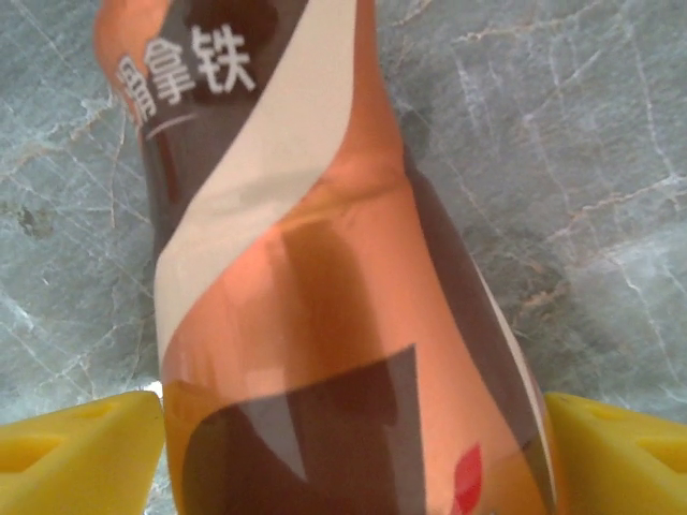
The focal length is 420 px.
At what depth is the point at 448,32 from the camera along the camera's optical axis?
0.247 ft

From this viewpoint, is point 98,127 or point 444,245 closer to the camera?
point 444,245

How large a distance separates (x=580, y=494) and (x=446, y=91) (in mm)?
79

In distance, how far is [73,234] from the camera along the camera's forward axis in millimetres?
89

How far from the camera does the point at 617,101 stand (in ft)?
0.257

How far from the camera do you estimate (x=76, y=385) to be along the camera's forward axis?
0.331 feet

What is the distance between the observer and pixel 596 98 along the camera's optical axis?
3.08 inches

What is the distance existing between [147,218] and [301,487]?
63 millimetres

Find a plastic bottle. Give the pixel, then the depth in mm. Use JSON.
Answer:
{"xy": [322, 300], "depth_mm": 54}

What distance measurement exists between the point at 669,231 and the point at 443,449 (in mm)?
69

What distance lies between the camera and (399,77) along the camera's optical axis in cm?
7.8

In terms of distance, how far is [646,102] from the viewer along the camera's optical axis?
0.256 feet

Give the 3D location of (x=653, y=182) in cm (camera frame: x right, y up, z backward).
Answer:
(6.1, 1.4, -8.3)

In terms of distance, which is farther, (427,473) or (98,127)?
(98,127)

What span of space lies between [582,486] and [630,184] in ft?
0.193

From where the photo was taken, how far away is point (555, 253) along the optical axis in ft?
0.288

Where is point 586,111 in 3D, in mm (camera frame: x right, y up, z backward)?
(45, 27, -79)
